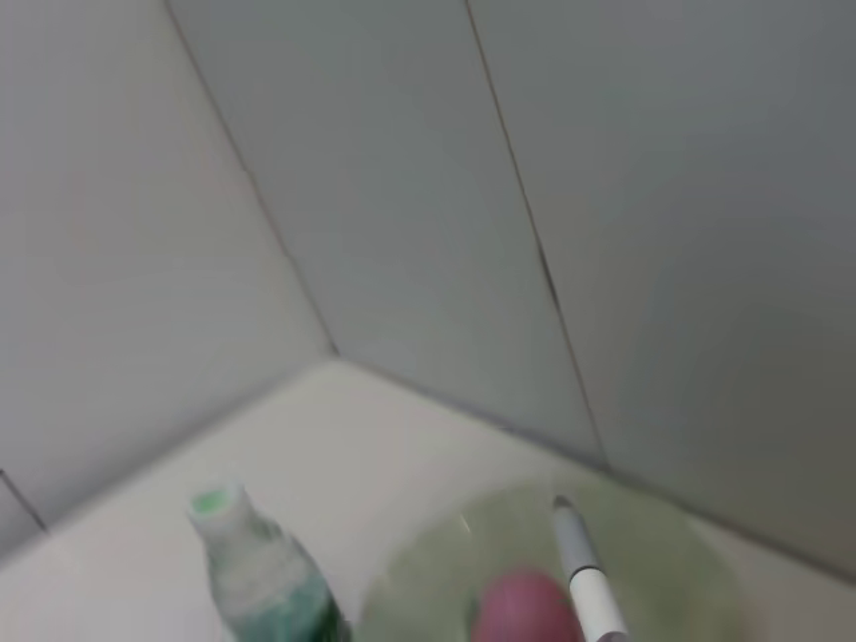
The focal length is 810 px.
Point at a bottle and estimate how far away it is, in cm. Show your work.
Pixel: (256, 569)
Endpoints: (212, 597), (305, 550)
Size in the image = sqrt((305 - 212)^2 + (597 - 550)^2) = 104 px
Physical size: about 5.7 cm
Depth = focal length * physical size / size in the image = 810 * 5.7 / 104 = 44.4 cm
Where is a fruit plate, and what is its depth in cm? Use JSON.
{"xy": [669, 563], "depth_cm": 47.9}
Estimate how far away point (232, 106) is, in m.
0.77
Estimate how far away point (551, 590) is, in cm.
46.9
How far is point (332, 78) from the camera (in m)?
0.61
